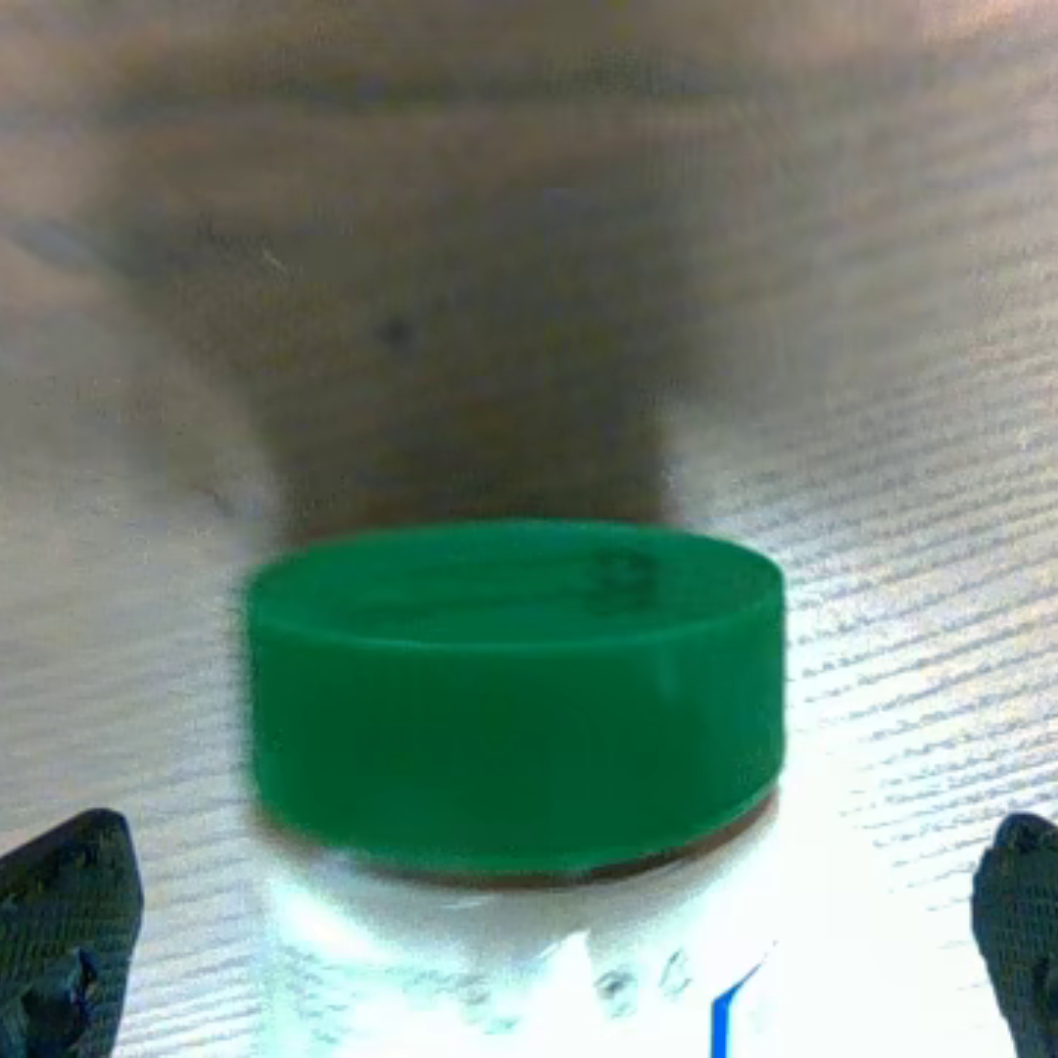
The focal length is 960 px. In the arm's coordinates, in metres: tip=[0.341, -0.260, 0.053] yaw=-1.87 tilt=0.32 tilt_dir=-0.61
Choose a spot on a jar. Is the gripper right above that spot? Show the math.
Jar: at (521, 671)
Where the gripper would land: (541, 867)
Error right in the picture ≈ -0.001 m
Error up in the picture ≈ 0.022 m
Picture right, in the arm's axes = (cos(yaw), sin(yaw)) = (cos(-1.87), sin(-1.87)) = (-0.295, -0.956)
Picture up, in the arm's axes = (-sin(yaw), cos(yaw)) = (0.956, -0.295)
Move = error right × picture right + error up × picture up = -0.001 × (-0.295, -0.956) + 0.022 × (0.956, -0.295) = (0.021, -0.006) m
Goal = tip + move = (0.341, -0.260) + (0.021, -0.006) = (0.362, -0.266) m
Length of the move = √(0.021² + (-0.006)²) = 0.022 m
Lined up (within 0.02 m)? 0.022 ≥ 0.02, so no
